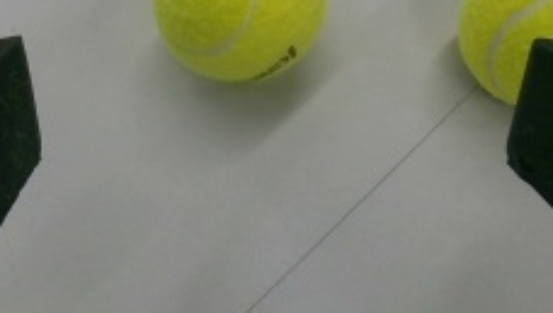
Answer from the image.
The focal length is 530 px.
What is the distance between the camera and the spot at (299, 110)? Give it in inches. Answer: 8.7 in
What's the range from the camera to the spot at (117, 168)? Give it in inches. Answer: 8.1 in
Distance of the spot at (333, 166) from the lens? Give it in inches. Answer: 8.4 in
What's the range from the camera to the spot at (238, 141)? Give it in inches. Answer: 8.4 in
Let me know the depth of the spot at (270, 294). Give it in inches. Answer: 7.6 in
